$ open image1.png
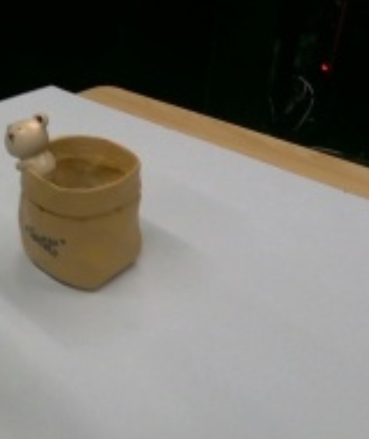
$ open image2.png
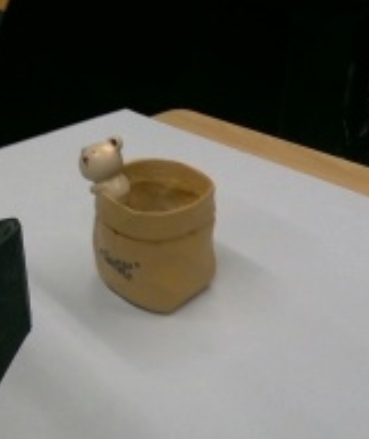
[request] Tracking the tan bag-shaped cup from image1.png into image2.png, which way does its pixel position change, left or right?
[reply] Right
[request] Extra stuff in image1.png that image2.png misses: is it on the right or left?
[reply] Right
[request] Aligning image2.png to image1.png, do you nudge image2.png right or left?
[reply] Left
